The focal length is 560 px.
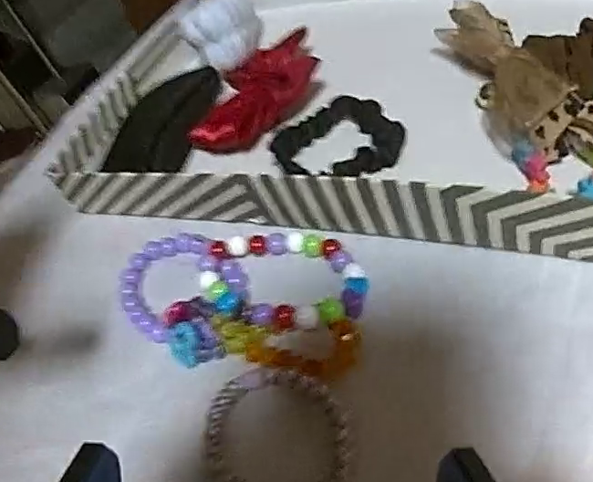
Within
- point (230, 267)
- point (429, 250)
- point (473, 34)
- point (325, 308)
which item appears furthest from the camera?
point (473, 34)

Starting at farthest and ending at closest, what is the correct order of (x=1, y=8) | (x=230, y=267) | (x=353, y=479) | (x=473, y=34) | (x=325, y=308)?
(x=1, y=8), (x=473, y=34), (x=230, y=267), (x=325, y=308), (x=353, y=479)

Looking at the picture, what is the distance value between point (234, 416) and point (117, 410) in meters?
0.060

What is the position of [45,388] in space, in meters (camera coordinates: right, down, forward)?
(-0.127, 0.072, 0.254)

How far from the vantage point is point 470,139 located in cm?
26.1

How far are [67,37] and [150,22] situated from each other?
135.3 cm

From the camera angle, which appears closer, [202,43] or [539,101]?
[539,101]

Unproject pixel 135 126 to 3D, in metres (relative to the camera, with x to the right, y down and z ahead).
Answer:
(-0.092, -0.067, 0.309)

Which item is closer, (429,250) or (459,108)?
(429,250)

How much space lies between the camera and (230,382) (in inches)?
8.59

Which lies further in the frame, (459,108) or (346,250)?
(459,108)

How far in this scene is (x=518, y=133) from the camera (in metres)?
0.233

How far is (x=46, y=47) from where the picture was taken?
2.195 m

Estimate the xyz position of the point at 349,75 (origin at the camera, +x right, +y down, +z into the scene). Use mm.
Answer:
(33, -101, 330)

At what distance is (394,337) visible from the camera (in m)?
0.208

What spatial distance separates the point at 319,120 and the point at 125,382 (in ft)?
0.541

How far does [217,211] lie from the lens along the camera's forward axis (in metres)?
0.274

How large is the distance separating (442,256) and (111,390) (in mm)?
157

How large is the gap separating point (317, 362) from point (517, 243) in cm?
9.1

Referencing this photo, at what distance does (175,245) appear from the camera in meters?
0.279

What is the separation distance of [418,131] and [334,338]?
0.398ft

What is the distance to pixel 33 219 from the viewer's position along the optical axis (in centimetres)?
36.1

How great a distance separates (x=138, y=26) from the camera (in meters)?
1.202
